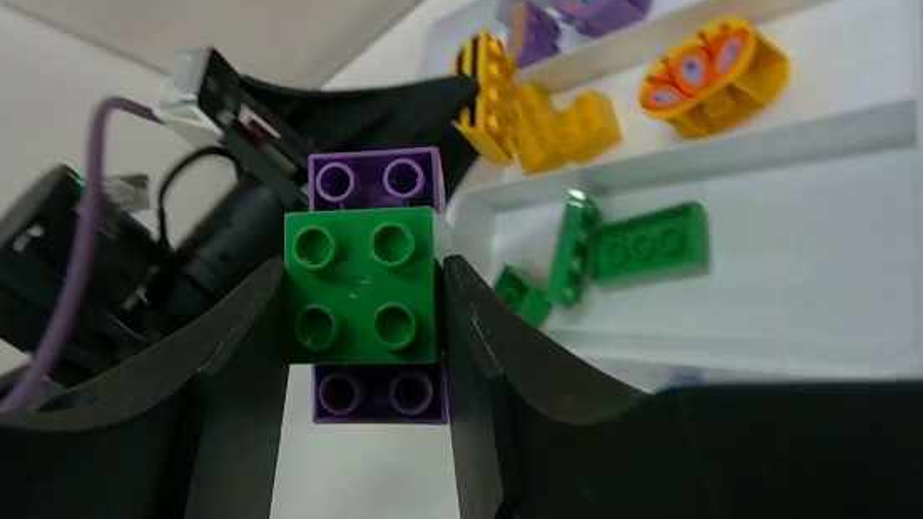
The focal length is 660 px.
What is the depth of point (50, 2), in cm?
83.8
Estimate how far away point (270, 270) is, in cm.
13.3
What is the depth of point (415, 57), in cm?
66.3
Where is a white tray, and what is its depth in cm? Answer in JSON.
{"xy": [806, 190], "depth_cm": 28.5}
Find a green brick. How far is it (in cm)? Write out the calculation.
Pixel: (360, 265)
Opposite edges: (358, 209), (363, 361)
Size in pixels = √((363 - 358)² + (361 - 209)²) = 152 px
Physical size ≈ 3.1 cm
Distance = focal length · physical size / size in pixels = 660 · 3.1 / 152 = 13.5 cm
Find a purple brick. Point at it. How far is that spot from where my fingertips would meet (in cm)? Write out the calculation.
Where the fingertips would meet: pixel (367, 271), depth ≈ 14.9 cm
Purple brick: pixel (375, 179), depth ≈ 15.8 cm
Ahead = object depth - fingertip depth = 15.8 - 14.9 = 0.9 cm
Right of the fingertips ≈ 0.1 cm
Down from the fingertips ≈ -2.1 cm
Distance = √(ahead² + right² + down²) = √(0.9² + 0.1² + (-2.1)²) = 2.3 cm
